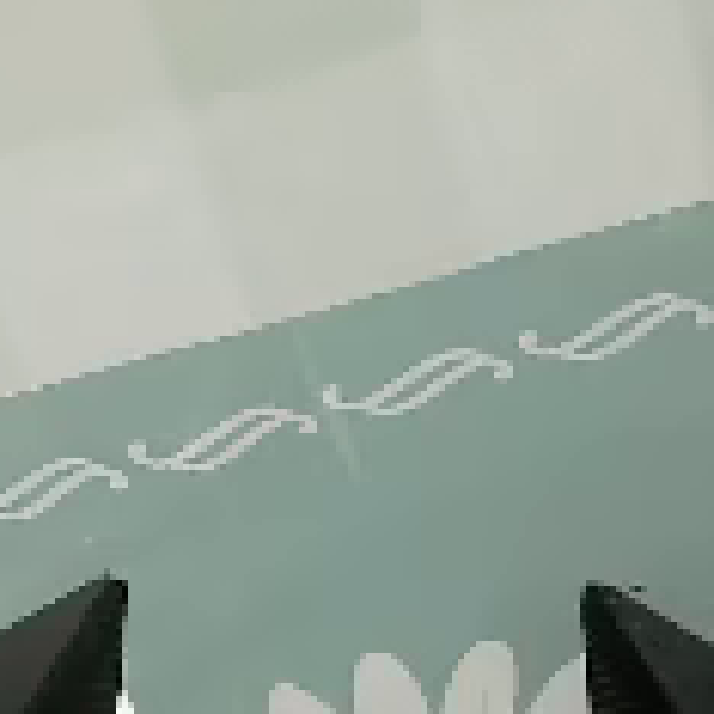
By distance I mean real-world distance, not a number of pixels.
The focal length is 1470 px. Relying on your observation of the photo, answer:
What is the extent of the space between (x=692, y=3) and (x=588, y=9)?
1.6 cm

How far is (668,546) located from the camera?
0.27m

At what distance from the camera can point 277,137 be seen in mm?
233

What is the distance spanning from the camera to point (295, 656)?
10.90 inches

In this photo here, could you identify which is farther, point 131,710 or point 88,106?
point 131,710

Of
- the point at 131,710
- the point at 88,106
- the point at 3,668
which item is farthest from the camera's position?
the point at 131,710

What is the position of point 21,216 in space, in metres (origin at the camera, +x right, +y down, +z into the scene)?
(-0.054, -0.022, 0.236)

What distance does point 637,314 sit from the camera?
0.25 m

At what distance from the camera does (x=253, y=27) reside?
22.5 centimetres

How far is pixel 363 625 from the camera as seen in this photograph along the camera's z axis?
27.5 centimetres

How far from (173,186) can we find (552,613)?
0.11 metres

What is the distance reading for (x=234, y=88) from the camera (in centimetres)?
22.9

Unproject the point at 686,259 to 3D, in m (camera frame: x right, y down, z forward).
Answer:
(0.055, -0.016, 0.245)

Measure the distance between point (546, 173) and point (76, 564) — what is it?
109mm

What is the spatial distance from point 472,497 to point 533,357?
0.03 m

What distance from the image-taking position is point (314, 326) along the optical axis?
24.7 centimetres

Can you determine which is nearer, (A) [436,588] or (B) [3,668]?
(B) [3,668]

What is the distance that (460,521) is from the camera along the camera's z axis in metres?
0.27

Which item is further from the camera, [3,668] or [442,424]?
[442,424]

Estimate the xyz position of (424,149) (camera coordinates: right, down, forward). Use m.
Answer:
(0.011, -0.033, 0.235)

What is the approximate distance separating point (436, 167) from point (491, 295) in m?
0.03

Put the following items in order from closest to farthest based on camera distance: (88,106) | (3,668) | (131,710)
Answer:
1. (3,668)
2. (88,106)
3. (131,710)
